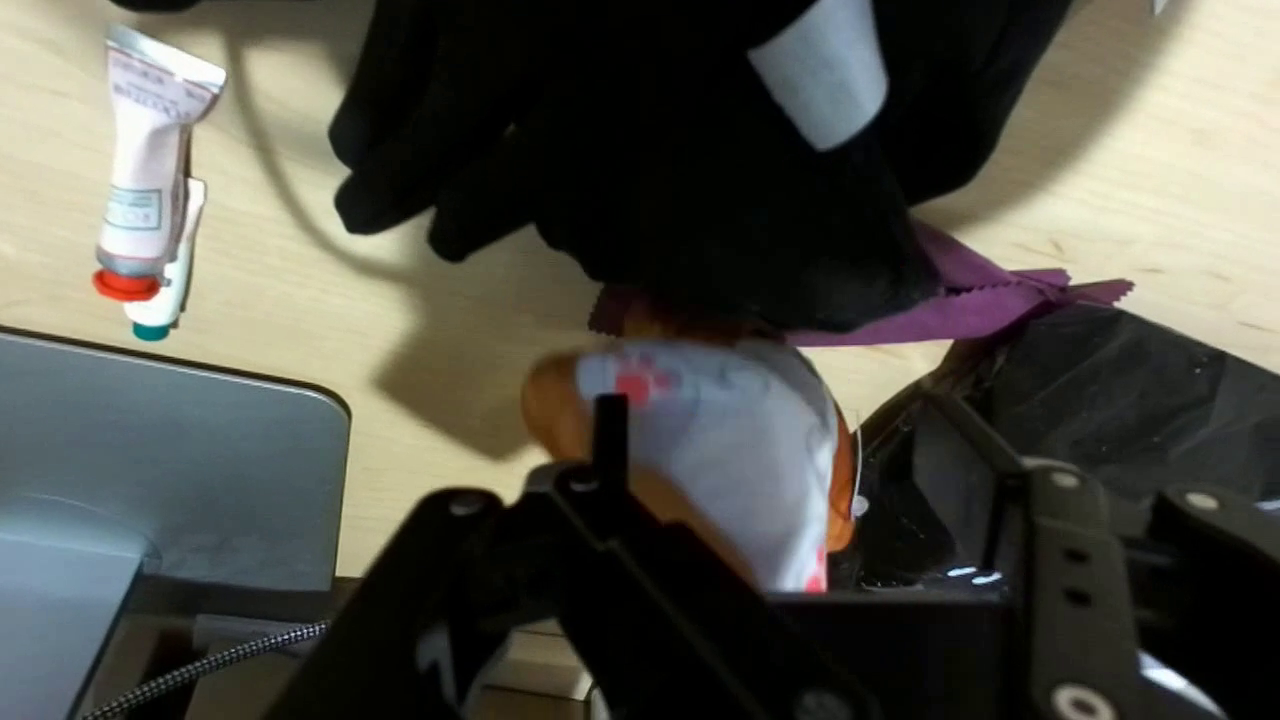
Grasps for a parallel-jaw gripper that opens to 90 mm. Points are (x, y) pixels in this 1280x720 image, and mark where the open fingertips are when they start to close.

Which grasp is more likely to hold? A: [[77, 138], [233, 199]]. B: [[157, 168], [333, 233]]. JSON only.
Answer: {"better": "A", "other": "finger_hits_object"}

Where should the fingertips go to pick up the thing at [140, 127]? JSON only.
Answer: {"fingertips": [[81, 193], [223, 241]]}

